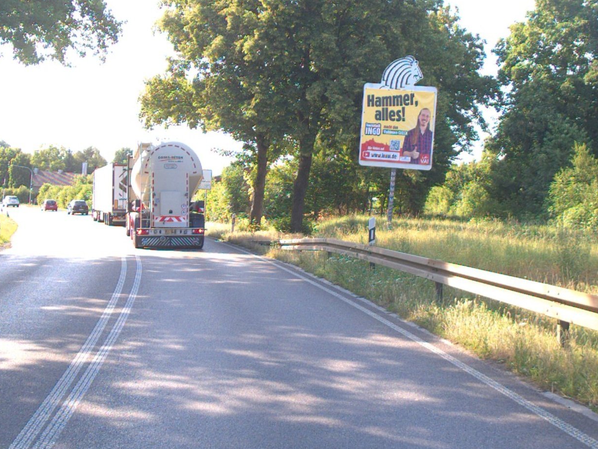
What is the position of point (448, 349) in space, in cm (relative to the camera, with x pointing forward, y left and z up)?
(906, -167, -133)

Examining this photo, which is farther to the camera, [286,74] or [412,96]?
[286,74]

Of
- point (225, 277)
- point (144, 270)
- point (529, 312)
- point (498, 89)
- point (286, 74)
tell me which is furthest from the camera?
point (498, 89)

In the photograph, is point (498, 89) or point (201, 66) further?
point (498, 89)

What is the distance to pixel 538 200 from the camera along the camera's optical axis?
1862 inches

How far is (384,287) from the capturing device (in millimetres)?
13458

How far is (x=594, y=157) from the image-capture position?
44.5m

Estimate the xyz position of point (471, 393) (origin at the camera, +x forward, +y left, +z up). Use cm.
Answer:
(692, -147, -138)

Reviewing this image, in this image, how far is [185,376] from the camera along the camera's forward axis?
7.32 metres

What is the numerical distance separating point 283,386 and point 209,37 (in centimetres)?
2583

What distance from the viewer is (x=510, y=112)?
5119 cm

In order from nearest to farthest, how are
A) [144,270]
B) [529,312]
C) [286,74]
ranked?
[529,312], [144,270], [286,74]

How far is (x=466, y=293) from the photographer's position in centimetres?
1207

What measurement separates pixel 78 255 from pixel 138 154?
23.3 ft

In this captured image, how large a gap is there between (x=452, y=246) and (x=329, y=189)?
3256 centimetres

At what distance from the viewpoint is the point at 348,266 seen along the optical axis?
1732 cm

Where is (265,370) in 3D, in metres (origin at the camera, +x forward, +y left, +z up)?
(7.50, 0.32, -1.32)

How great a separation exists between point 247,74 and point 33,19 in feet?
36.8

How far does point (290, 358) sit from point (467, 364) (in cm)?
179

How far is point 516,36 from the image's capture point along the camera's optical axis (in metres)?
53.7

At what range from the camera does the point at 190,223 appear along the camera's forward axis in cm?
2791

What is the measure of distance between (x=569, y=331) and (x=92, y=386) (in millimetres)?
4521

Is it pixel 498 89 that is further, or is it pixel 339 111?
pixel 498 89
